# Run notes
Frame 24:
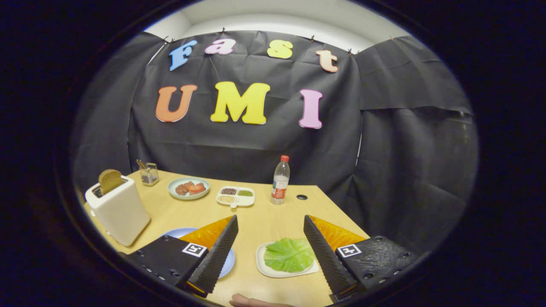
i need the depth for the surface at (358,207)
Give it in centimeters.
81.3 centimetres.

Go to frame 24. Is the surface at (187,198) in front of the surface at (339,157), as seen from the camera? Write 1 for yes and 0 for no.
1

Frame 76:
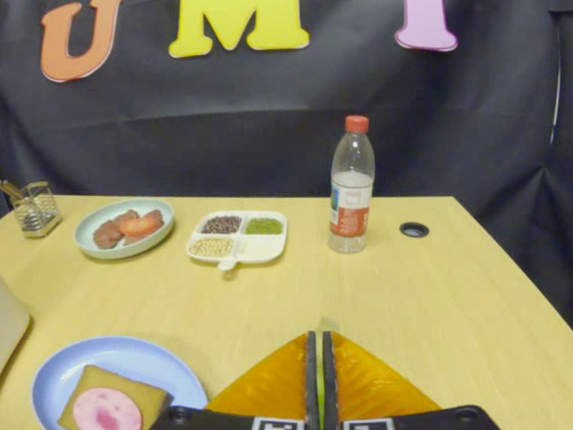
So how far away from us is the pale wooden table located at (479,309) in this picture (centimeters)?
34.4 centimetres.

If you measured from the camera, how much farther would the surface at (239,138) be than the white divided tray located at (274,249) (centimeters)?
26.9 centimetres.

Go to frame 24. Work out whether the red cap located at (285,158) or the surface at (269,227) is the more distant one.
The red cap located at (285,158).

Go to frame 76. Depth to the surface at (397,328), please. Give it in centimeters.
33.9 centimetres.

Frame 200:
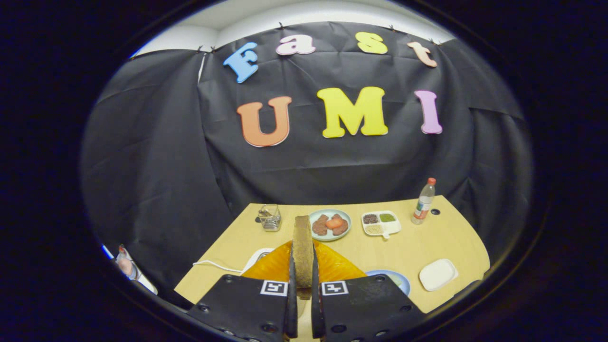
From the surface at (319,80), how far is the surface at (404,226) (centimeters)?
91.8 centimetres.

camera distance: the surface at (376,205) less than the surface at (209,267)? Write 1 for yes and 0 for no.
0

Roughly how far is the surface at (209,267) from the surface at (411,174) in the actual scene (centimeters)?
113.8 centimetres.

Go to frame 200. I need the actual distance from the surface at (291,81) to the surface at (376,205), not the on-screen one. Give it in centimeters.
88.8 centimetres.

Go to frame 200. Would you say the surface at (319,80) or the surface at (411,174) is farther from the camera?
The surface at (411,174).

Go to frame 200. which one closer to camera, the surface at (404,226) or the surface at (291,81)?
The surface at (404,226).

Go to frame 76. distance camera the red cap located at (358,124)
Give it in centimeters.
40.8 centimetres.

